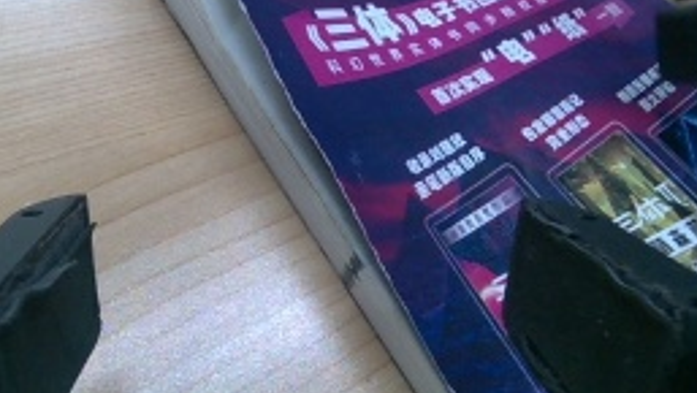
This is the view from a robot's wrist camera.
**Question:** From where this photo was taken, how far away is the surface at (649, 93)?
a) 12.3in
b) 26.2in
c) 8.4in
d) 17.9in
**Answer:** c

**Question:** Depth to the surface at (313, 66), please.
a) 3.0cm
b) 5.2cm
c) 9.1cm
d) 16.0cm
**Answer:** d

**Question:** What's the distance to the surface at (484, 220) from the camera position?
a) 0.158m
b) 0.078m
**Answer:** a

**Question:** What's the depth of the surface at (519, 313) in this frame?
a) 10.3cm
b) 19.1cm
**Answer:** a

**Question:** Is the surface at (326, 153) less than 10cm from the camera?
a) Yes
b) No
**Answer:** b

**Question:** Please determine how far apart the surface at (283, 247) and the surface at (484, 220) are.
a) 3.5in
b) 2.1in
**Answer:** b

